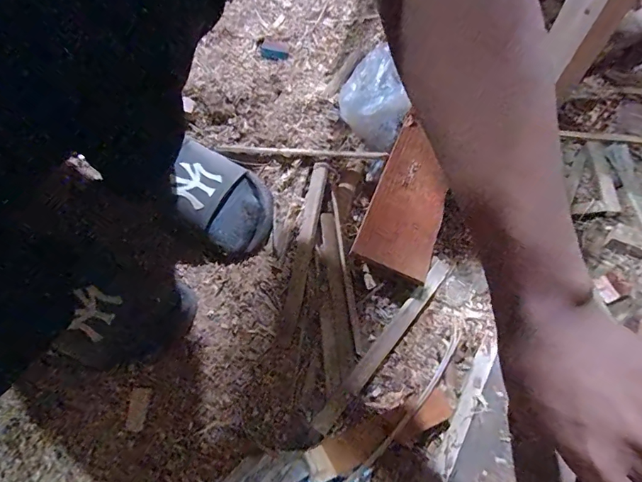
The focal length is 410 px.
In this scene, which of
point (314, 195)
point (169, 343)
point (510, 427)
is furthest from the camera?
point (314, 195)

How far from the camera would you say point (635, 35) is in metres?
0.584

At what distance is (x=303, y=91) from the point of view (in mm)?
595

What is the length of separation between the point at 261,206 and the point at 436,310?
245 mm

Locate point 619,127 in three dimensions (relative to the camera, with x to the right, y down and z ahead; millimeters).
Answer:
(397, -151, 550)

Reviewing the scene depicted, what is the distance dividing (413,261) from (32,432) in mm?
449

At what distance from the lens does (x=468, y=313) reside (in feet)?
1.546

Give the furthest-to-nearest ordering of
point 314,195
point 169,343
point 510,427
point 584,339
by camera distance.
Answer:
point 314,195 → point 169,343 → point 510,427 → point 584,339

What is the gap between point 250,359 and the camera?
45.6 centimetres

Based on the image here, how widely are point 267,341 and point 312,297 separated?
72mm

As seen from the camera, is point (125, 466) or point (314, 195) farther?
point (314, 195)

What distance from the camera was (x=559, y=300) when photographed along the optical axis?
0.246m

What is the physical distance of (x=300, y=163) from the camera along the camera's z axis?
544mm

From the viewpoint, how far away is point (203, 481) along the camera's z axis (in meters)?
0.398

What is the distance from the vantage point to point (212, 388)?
440 mm

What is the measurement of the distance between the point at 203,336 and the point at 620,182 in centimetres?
54.2

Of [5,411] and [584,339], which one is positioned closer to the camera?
[584,339]

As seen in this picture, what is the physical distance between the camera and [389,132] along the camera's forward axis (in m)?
0.531

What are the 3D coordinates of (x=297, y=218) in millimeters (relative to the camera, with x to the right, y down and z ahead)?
(-30, -28, 518)

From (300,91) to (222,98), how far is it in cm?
11.5

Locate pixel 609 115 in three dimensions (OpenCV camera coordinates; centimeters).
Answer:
(39.0, -17.0, 55.9)

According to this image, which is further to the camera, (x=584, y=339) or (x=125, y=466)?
(x=125, y=466)

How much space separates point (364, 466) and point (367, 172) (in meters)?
0.344
